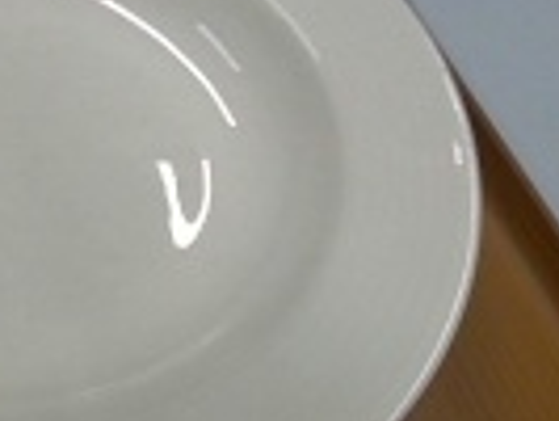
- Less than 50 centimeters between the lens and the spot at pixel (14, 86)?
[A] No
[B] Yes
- B
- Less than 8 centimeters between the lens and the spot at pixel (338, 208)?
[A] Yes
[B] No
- B
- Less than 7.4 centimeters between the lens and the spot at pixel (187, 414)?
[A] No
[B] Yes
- A
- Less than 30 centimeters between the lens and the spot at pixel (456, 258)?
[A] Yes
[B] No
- A
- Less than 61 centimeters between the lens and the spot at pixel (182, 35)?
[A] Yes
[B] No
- A
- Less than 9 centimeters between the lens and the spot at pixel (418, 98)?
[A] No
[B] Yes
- A
